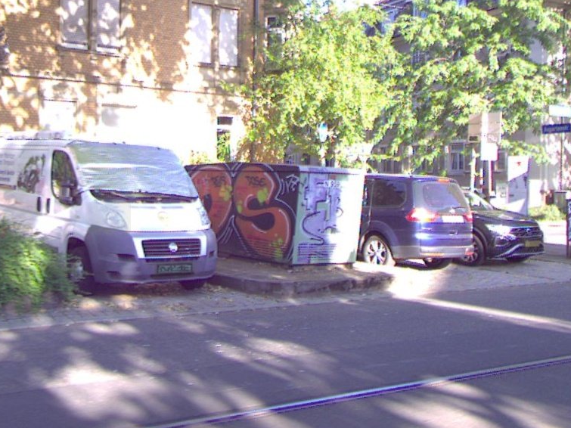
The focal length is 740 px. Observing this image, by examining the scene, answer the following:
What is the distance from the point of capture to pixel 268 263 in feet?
38.2

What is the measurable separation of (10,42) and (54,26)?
1.52 meters

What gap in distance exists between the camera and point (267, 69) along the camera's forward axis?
24.4 m

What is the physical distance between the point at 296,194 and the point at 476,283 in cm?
331

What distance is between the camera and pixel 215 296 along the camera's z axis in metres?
10.1

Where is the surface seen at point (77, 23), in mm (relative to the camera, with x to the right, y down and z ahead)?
(-6581, -5797, 22696)

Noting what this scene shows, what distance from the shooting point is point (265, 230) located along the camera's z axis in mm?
11996

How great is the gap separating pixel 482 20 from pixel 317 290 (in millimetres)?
23755

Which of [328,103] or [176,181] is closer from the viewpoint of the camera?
[176,181]

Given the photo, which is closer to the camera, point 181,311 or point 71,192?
point 181,311

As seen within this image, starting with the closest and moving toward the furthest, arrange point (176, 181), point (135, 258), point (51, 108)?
1. point (135, 258)
2. point (176, 181)
3. point (51, 108)

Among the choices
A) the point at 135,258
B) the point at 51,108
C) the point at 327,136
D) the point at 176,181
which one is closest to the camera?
the point at 135,258

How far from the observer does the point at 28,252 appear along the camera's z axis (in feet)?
28.4

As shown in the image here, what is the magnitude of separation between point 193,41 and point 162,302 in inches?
687

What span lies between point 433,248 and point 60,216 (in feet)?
21.8

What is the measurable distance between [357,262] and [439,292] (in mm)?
1655

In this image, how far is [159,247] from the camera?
10.0 meters

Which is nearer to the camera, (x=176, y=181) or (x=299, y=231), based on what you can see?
(x=176, y=181)

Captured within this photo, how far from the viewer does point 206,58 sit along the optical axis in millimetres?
25592

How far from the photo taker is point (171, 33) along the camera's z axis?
81.2 feet

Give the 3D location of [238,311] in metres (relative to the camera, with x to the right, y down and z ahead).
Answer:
(-0.59, 1.15, 9.14)

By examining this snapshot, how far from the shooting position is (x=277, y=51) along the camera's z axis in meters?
27.1

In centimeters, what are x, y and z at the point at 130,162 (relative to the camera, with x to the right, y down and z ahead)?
(-229, -71, 1070)
